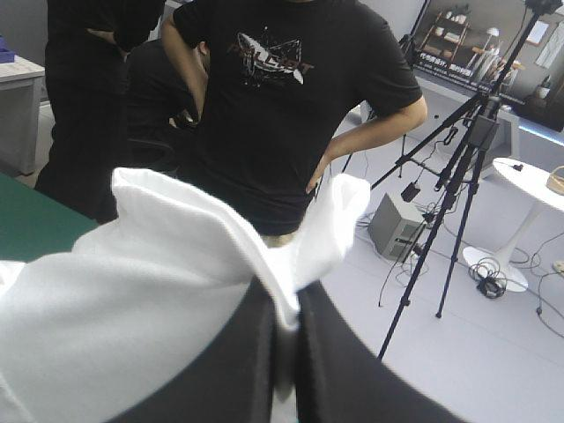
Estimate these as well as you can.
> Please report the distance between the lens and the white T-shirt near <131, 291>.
14 centimeters
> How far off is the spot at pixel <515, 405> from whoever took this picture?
196 centimeters
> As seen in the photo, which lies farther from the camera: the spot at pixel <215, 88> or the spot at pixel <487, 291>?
The spot at pixel <487, 291>
